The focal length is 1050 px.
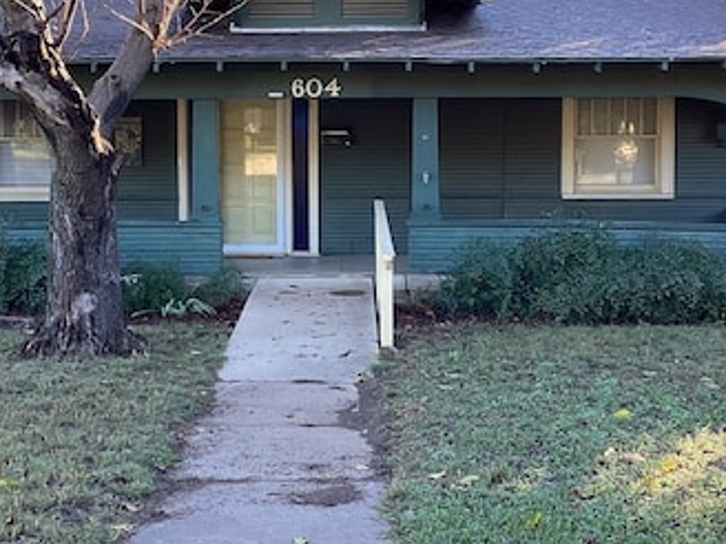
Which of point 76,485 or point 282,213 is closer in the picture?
point 76,485

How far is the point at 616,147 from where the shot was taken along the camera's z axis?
44.8ft

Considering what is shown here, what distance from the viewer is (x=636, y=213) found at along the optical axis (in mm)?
13480

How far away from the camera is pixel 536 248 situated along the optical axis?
10852 millimetres

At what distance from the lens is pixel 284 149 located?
13.9 m

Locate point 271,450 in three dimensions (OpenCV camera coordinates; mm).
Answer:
(-548, 1052, 6320)

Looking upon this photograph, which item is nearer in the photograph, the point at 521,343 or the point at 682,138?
the point at 521,343

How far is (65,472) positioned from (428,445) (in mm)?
2024

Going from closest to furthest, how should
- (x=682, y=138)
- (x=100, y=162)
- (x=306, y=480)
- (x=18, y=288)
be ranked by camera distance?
(x=306, y=480), (x=100, y=162), (x=18, y=288), (x=682, y=138)

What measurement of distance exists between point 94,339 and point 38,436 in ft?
8.47

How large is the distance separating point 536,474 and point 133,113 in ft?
31.3

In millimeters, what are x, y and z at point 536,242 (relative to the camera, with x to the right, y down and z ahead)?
(1787, -317, 10934)

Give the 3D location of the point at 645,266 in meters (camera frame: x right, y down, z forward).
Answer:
(2.79, -0.06, 10.57)

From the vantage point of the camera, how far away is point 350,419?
7.08 meters

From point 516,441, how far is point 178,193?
8.57 m

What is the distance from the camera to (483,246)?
11028 mm

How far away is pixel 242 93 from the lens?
1169cm

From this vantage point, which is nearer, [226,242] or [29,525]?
[29,525]

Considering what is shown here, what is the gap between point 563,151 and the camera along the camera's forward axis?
1361cm

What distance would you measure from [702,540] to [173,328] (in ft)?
21.6

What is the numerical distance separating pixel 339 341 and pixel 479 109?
5483 mm

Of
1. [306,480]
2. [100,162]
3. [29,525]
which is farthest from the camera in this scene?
[100,162]

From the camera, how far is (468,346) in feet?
30.4
